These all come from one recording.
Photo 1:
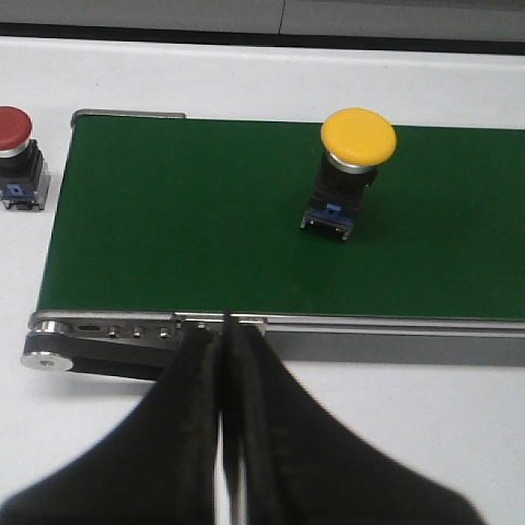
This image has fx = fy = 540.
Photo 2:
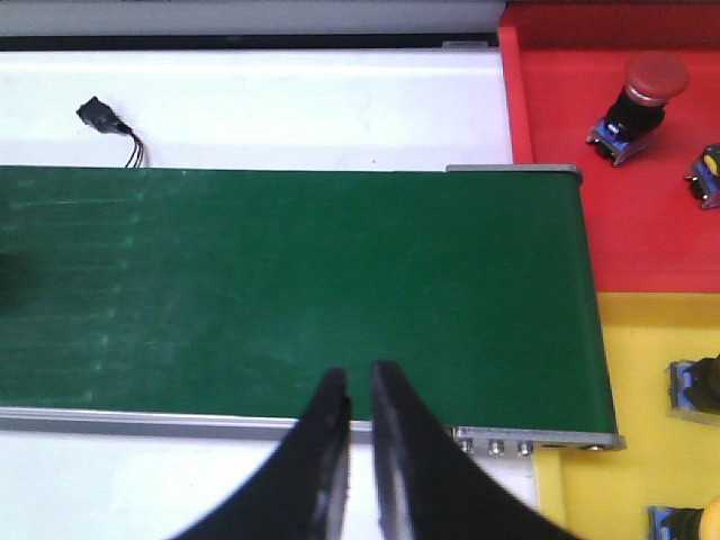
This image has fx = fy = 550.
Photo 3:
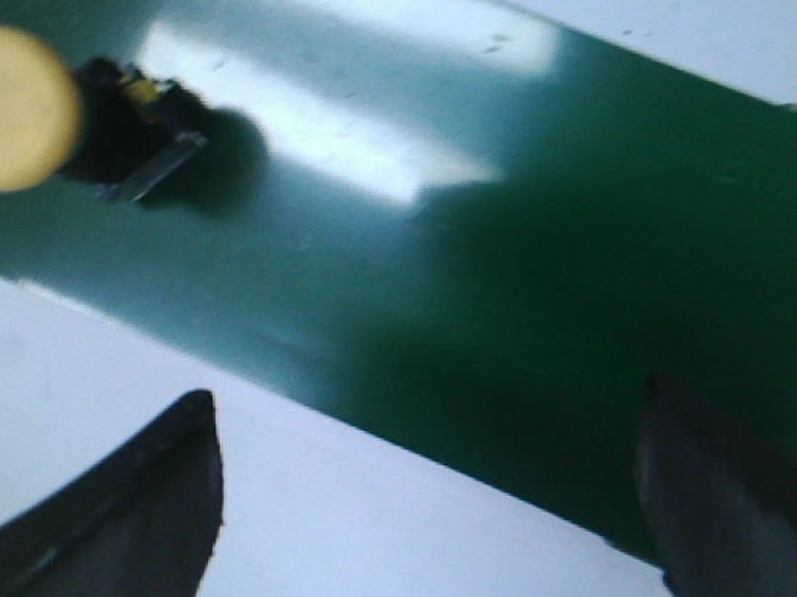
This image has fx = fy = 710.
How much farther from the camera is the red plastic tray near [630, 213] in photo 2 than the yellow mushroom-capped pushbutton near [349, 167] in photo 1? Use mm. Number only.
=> 87
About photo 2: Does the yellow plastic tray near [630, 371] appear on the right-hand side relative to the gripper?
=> Yes.
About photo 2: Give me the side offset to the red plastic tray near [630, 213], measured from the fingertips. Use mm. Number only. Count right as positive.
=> 184
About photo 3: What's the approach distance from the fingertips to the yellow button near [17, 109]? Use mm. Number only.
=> 62
